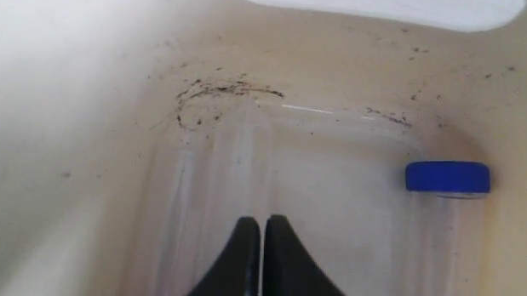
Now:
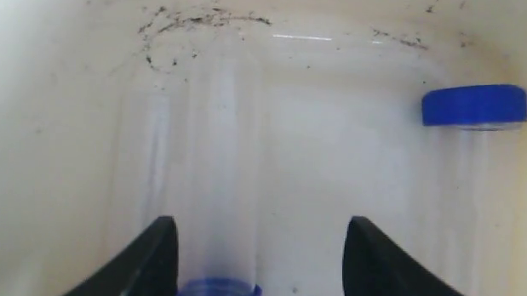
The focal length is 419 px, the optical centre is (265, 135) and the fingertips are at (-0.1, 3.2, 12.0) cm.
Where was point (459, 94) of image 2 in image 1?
[437, 167]
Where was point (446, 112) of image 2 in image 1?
[426, 181]
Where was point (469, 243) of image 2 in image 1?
[443, 295]
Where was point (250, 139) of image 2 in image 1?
[260, 192]
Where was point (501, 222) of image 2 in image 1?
[470, 278]
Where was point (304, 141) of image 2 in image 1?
[306, 196]
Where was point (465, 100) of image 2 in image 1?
[442, 172]
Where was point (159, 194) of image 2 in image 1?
[179, 236]
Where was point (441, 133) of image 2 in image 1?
[420, 197]
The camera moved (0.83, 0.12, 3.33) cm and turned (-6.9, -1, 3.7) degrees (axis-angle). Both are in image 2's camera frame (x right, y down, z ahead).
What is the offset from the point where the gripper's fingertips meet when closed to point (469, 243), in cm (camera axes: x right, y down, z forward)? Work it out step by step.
Match in image 1: (443, 295)
Lens distortion: small
With the camera's turn undone = (443, 295) rotated by (6.9, 1, -3.7) degrees = (453, 229)
Disparity in x = 453 − 469 = -16 px
Pixels from centre = 453 − 265 = 188 px
Depth = (focal length × move right − pixels from centre × move ahead) ÷ disparity = (419 × 0.83 − 188 × 3.33) ÷ (-16) = (347.77 − 626.04) ÷ (-16) = -278.27 ÷ (-16) = 17.4 cm
Right of the camera = (x − centre x) × depth ÷ focal length = (469 − 265) × 17.4 ÷ 419 = 8.5 cm
Down from the camera = (y − centre y) × depth ÷ focal length = (243 − 135) × 17.4 ÷ 419 = 4.5 cm
From the fingertips = (right, down, depth) − fingertips = (8.5, 4.5, 17.4) − (-0.1, 3.2, 12.0) = (8.6, 1.3, 5.4) cm
Between the fingers? no
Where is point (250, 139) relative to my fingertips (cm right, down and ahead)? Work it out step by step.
Match in image 1: (260, 192)
Lens distortion: small
With the camera's turn undone = (260, 192) rotated by (6.9, 1, -3.7) degrees = (269, 141)
Disparity in x = 269 − 250 = 19 px
Pixels from centre = 269 − 265 = 4 px
Depth = (focal length × move right − pixels from centre × move ahead) ÷ disparity = (419 × 0.83 − 4 × 3.33) ÷ 19 = (347.77 − 13.32) ÷ 19 = 334.45 ÷ 19 = 17.6 cm
Right of the camera = (x − centre x) × depth ÷ focal length = (250 − 265) × 17.6 ÷ 419 = -0.6 cm
Down from the camera = (y − centre y) × depth ÷ focal length = (139 − 135) × 17.6 ÷ 419 = 0.2 cm
From the fingertips = (right, down, depth) − fingertips = (-0.6, 0.2, 17.6) − (-0.1, 3.2, 12.0) = (-0.5, -3.0, 5.6) cm
Between the fingers? no
